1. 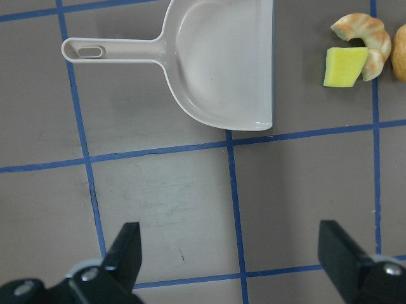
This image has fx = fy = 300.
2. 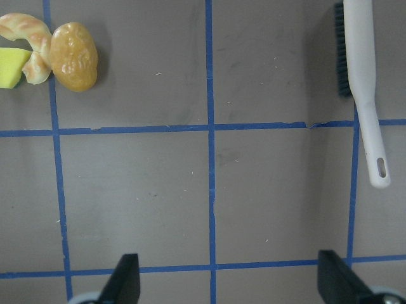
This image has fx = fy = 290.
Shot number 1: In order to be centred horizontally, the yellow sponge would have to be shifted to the left.
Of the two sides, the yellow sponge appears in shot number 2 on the left.
